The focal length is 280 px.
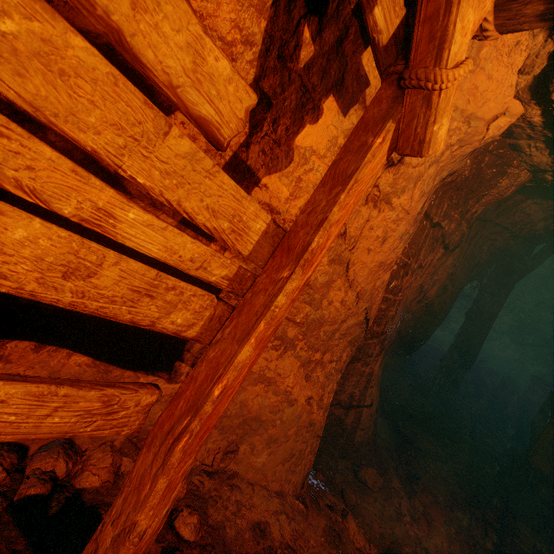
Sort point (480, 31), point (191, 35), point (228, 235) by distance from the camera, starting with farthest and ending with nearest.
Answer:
1. point (480, 31)
2. point (228, 235)
3. point (191, 35)

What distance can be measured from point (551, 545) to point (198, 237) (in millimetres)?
5864

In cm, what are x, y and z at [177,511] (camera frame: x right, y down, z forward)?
(-70, 163, 193)

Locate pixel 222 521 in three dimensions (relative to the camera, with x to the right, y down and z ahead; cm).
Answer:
(-42, 188, 213)

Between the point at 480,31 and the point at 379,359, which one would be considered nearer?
the point at 480,31

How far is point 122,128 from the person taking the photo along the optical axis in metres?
0.86

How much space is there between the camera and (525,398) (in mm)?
7938

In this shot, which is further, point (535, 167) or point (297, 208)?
point (535, 167)

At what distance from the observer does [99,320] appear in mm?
1761

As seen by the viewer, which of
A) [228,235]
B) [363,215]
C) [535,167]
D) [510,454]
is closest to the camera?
[228,235]

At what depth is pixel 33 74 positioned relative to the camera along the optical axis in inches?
27.4

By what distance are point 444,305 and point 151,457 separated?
5.46 meters

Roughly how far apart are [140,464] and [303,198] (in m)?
1.87

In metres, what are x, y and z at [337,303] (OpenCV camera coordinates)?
(0.62, 0.27, 2.87)

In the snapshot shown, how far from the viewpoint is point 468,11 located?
1.06 meters

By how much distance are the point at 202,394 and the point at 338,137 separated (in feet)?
6.28

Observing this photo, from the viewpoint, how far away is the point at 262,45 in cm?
138

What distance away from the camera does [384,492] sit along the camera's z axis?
11.5 ft

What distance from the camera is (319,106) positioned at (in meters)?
1.83

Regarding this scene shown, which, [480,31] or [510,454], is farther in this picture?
[510,454]

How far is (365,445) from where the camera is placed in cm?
387

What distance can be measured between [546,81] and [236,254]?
2811 millimetres

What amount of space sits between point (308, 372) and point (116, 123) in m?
2.64
